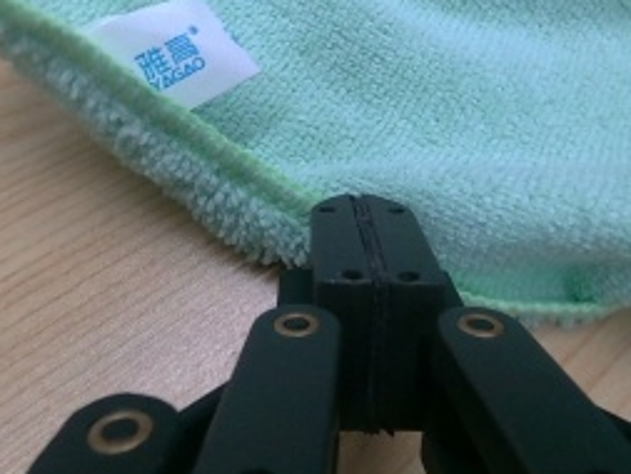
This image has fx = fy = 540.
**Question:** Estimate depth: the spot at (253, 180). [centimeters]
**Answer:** Approximately 10.4 centimeters

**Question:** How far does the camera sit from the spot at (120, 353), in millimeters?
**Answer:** Approximately 103 millimeters

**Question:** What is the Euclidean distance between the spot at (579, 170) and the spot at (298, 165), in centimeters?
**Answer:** Approximately 6.3 centimeters

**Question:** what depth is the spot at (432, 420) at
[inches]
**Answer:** Approximately 3.1 inches

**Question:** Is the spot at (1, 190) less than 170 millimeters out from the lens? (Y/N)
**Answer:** Y

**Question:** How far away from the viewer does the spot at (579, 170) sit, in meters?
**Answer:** Approximately 0.120 meters

